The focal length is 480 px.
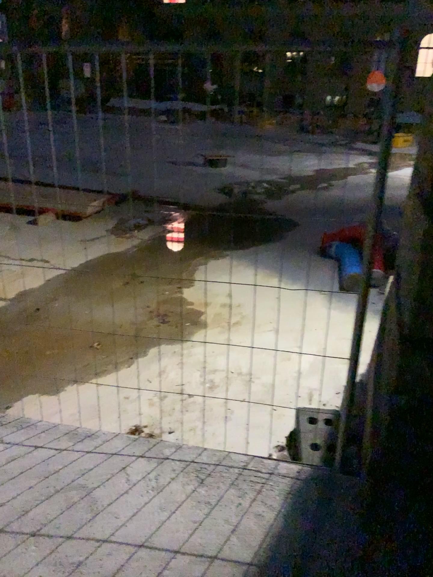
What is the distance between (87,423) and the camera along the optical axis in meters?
2.68

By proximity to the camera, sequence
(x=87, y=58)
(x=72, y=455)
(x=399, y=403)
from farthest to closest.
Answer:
(x=72, y=455), (x=399, y=403), (x=87, y=58)

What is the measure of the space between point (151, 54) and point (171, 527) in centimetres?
175

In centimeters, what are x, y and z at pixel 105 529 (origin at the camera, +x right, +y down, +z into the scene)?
(-40, 91, 176)

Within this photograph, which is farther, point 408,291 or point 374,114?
point 408,291

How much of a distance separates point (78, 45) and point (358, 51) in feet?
3.33

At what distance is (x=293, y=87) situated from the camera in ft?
5.59

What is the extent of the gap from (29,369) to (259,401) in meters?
1.61

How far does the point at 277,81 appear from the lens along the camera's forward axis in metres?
1.70

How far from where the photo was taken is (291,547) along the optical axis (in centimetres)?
170

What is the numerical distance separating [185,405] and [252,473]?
905 millimetres

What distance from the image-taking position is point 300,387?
3.13 metres

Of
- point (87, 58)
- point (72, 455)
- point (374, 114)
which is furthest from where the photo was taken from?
point (72, 455)

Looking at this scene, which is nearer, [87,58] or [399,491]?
[87,58]

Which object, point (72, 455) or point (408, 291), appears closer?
point (408, 291)

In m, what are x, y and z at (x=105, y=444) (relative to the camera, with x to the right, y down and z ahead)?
(-0.51, 0.75, 2.22)

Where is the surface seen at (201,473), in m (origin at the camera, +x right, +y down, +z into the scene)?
(-0.06, 0.81, 2.04)

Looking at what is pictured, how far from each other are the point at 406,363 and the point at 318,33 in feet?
4.18

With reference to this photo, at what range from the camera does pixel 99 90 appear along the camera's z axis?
1845mm

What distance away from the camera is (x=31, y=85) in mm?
1898

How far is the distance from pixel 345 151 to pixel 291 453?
1409mm

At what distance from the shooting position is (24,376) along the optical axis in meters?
3.25

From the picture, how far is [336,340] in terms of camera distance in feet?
12.0
